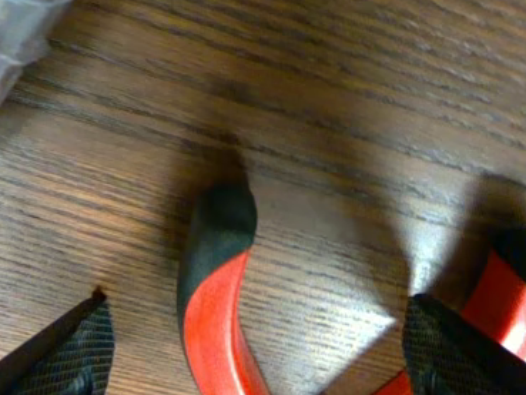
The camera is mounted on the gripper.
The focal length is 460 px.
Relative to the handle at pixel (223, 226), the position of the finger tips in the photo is lower.
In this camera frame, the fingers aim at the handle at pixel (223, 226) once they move up.
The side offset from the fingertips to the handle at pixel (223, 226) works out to 0.5 centimetres to the left.
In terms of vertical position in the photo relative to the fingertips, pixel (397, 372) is further down.
